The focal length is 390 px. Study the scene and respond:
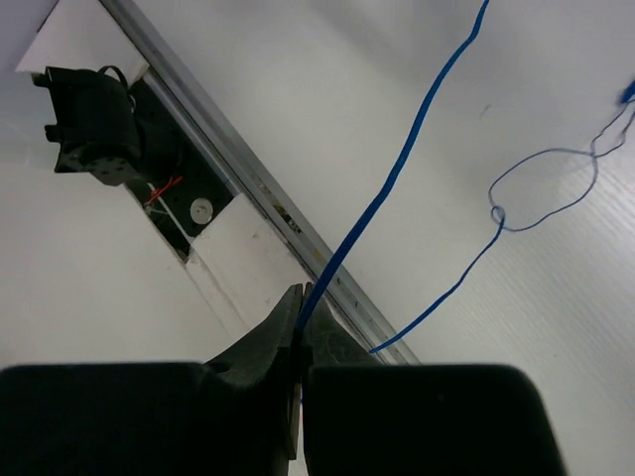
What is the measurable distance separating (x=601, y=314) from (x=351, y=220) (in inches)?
8.64

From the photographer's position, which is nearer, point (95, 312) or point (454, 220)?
point (454, 220)

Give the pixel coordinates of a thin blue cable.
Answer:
[398, 170]

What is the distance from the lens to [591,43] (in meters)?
0.304

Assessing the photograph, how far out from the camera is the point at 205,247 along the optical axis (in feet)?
1.448

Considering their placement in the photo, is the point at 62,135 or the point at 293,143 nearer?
the point at 62,135

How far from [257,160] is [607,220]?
0.321 metres

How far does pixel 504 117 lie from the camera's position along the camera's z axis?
1.077 ft

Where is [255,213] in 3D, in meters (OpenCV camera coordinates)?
(-0.068, -0.029, 0.418)

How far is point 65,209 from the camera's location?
0.531 metres

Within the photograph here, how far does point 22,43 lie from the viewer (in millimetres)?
534

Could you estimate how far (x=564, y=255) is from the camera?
31.4 centimetres

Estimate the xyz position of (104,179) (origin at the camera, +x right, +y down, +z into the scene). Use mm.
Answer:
(-208, -59, 376)

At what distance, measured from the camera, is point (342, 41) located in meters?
0.379

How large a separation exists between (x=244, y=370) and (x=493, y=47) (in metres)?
0.359

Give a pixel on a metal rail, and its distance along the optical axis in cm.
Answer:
[198,108], 44.4 cm

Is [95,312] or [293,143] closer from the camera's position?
[293,143]

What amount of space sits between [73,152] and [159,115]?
0.520 ft

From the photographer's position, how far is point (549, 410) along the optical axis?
12.56 inches
